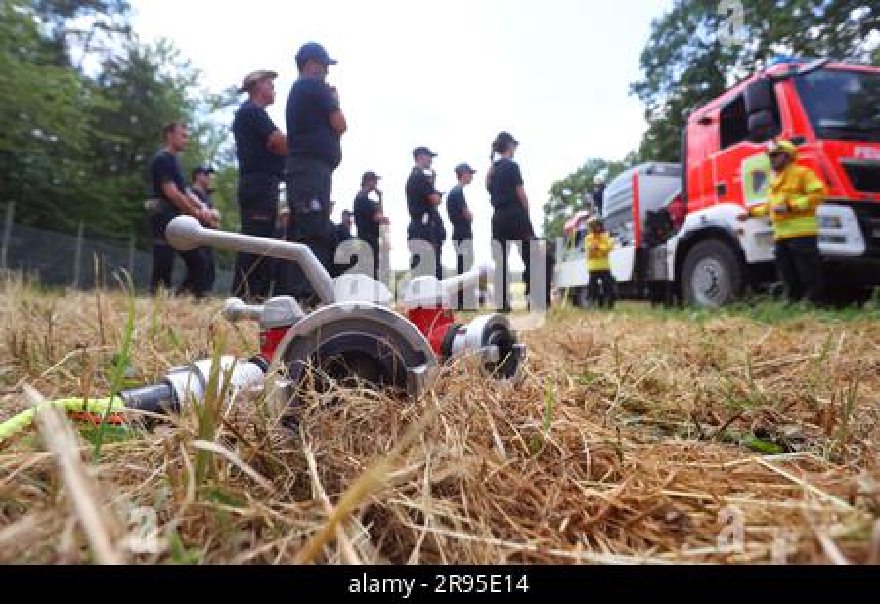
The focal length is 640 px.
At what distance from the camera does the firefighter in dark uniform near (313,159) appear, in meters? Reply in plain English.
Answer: Maybe 4.55 m.
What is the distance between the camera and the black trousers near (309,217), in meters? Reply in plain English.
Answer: 4.51 m from the camera.
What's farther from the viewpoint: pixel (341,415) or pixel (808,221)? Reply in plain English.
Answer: Pixel (808,221) is further.
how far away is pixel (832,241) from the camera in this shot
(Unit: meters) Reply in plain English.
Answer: Depth: 5.27 m.
